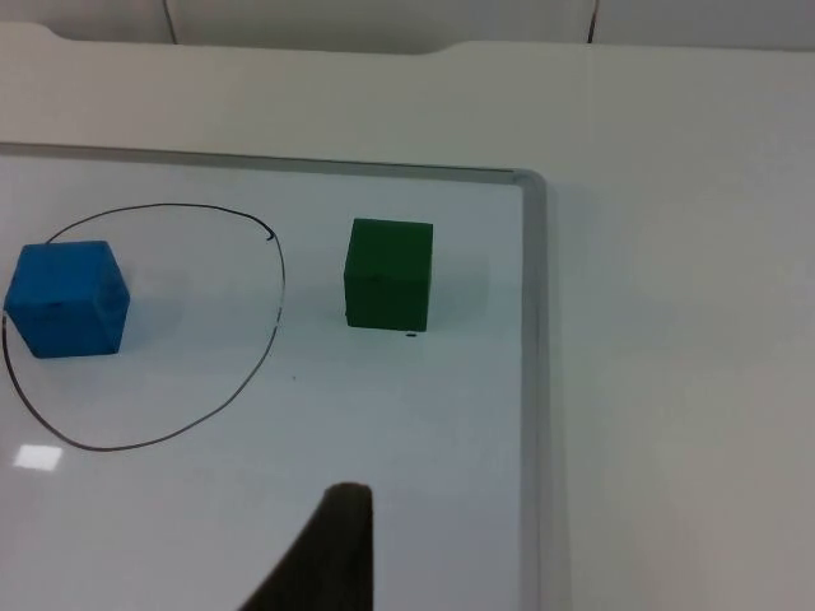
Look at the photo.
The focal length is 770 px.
Input: Moving the dark green foam cube at (389,261) toward the whiteboard at (182,522): is that a move to the left or to the right in this view?
A: left
B: right
Output: A
Input: With respect to the blue cube at (69,298), does the whiteboard at (182,522) appear down or up in the frame?
A: down
B: up
Output: A
Input: For grasp planning: is the width of the dark green foam cube at (389,261) less than 0.79 inches?
A: No
B: Yes
Output: A
Input: Image question: is the whiteboard at (182,522) up or down from the dark green foam cube at (389,261)?
A: up
B: down
Output: B
Input: To reach the blue cube at (69,298), does the dark green foam cube at (389,261) need to go left or right, judging by the image?
A: right
B: left
Output: B
